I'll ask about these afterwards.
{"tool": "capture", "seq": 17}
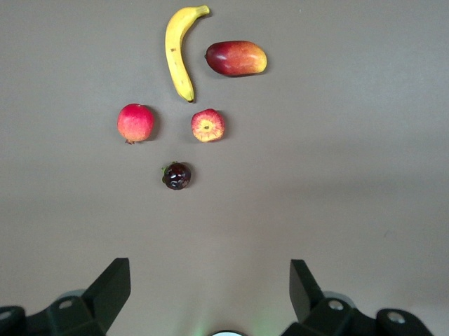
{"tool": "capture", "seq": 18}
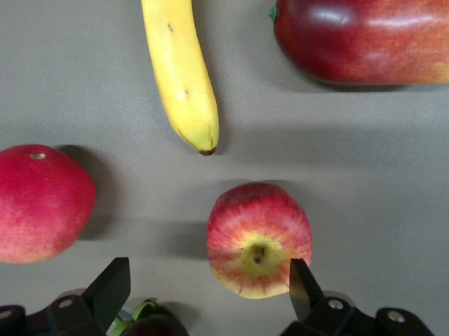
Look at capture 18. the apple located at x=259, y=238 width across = 63mm
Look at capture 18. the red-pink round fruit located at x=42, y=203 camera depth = 162mm
